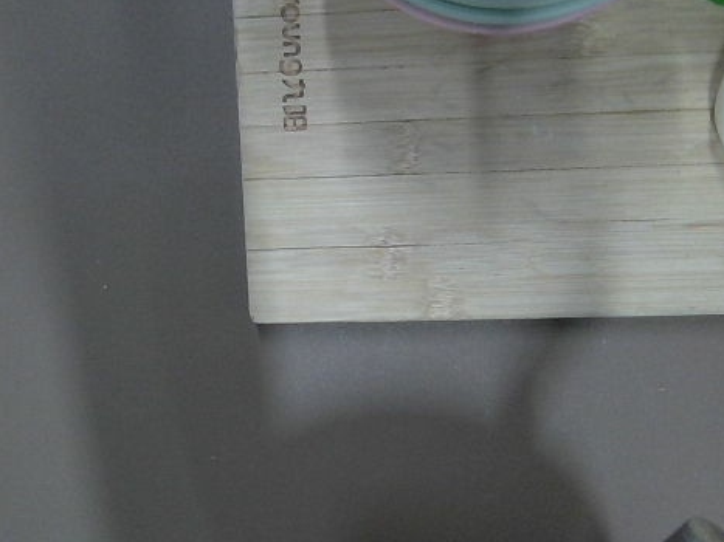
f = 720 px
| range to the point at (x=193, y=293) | 13 inches |
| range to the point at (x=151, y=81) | 12 inches |
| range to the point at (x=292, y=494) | 14 inches |
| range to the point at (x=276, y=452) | 13 inches |
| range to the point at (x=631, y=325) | 13 inches |
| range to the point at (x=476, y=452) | 13 inches |
